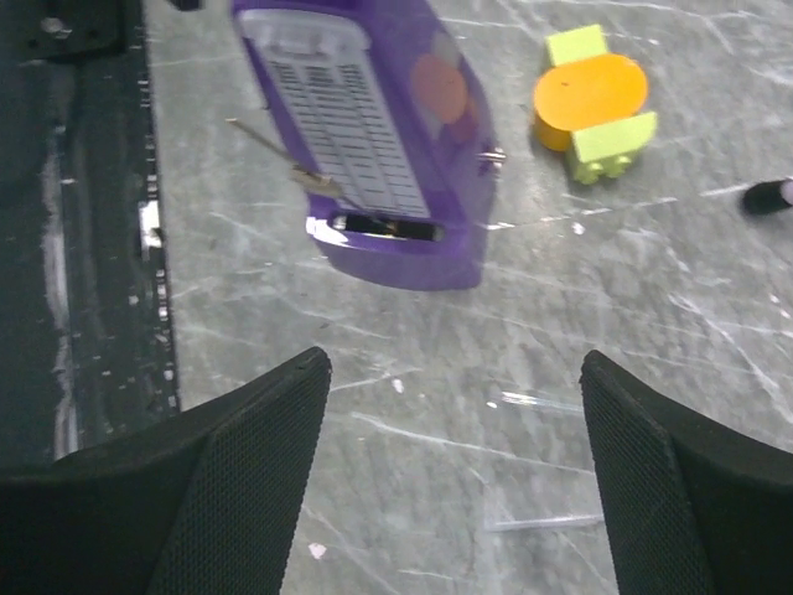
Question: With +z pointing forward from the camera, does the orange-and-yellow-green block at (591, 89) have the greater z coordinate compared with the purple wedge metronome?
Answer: yes

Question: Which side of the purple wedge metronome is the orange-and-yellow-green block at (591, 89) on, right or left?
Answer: right

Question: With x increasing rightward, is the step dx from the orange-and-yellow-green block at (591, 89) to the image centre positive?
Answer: no

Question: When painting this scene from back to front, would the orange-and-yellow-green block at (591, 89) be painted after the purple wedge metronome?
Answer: no

